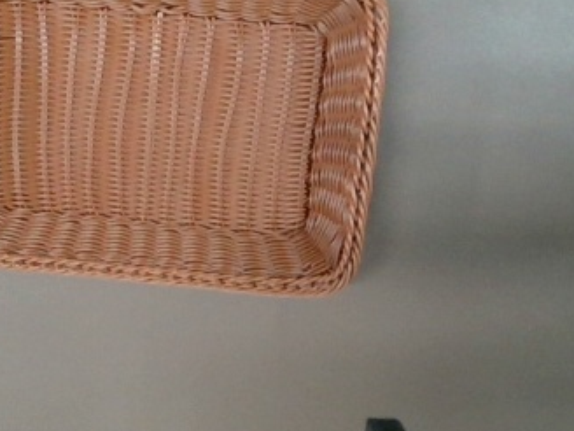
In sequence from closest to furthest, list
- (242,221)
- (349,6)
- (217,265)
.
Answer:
1. (349,6)
2. (217,265)
3. (242,221)

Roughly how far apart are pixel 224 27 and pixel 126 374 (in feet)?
1.03

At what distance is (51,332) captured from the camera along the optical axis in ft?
1.91

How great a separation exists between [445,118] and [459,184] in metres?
0.06

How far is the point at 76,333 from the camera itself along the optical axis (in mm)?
585

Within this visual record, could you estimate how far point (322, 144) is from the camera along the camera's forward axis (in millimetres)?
556

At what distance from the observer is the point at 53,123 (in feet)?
1.78

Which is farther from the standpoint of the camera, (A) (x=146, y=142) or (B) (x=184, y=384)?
(B) (x=184, y=384)

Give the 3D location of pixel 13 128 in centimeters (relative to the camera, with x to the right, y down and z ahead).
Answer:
(-22.7, -7.2, 53.9)

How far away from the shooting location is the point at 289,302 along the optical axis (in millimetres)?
601

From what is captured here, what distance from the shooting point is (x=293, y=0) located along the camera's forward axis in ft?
1.68

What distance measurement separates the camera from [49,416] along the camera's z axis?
0.60 metres

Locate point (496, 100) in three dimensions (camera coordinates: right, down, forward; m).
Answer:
(0.172, -0.096, 0.585)

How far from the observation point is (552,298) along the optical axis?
2.065 feet

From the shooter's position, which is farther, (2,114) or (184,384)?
(184,384)

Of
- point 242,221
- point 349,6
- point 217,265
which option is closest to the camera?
point 349,6

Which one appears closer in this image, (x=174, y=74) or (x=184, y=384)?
(x=174, y=74)

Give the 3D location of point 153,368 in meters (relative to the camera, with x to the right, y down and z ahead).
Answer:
(-0.120, 0.137, 0.600)

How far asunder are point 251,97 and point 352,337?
23.0 cm

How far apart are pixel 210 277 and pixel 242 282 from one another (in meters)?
0.03

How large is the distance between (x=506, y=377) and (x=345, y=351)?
0.15 m

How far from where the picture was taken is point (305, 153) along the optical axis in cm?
56.6

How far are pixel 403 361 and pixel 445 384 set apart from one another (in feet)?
0.15
